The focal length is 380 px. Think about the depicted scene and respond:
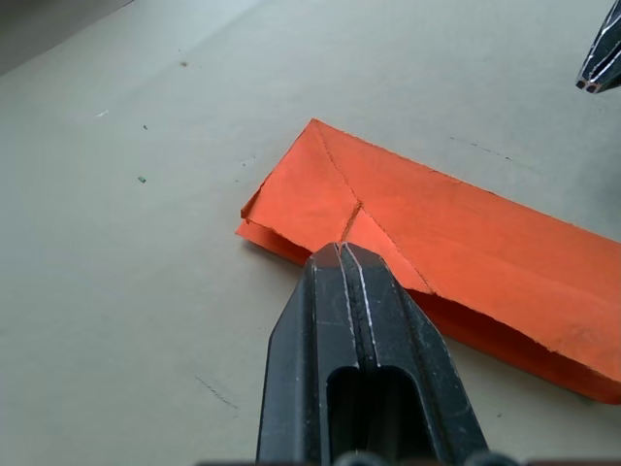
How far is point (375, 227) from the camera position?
121mm

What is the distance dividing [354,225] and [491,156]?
0.309 ft

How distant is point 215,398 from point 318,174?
0.264 ft

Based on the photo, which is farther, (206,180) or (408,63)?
(408,63)

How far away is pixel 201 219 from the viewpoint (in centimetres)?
14.8

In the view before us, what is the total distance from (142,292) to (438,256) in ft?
0.33

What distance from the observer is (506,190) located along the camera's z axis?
16.1 cm

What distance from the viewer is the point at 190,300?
131mm

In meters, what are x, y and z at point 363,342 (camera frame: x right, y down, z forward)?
(0.009, 0.018, 0.062)

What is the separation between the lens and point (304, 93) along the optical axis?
196 mm

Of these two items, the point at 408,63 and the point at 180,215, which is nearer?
the point at 180,215

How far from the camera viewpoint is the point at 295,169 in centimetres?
13.5

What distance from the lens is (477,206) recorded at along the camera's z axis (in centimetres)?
13.7

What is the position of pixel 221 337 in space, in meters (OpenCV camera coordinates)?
(-0.029, 0.035, 0.125)

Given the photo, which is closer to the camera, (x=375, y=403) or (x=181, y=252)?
(x=375, y=403)

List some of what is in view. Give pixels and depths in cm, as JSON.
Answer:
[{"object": "paper", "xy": [437, 252], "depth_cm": 11.5}]

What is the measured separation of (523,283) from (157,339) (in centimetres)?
11.4

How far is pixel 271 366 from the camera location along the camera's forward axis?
0.06 meters
